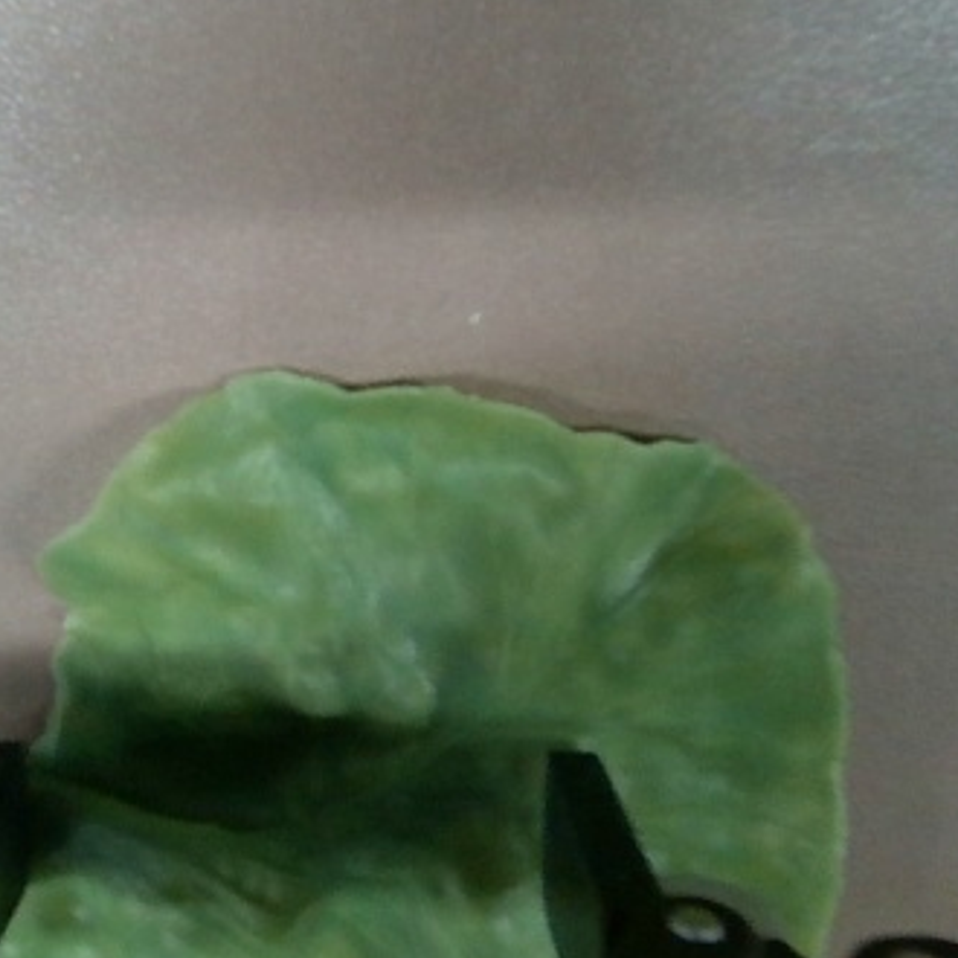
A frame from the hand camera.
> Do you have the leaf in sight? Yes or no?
Yes.
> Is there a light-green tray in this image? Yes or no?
No.
